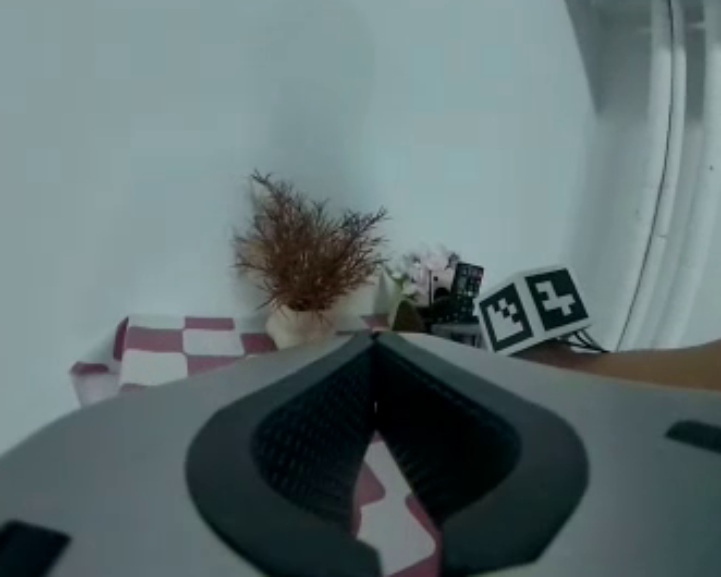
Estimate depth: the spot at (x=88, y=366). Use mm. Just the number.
484
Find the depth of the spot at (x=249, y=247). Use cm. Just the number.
54.3
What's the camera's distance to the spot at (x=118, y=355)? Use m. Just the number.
0.498
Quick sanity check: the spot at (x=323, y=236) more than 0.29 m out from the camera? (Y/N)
Y.
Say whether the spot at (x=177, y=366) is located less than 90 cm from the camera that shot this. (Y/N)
Y.
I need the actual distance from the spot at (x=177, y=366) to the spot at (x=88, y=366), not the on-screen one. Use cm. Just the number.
20.1
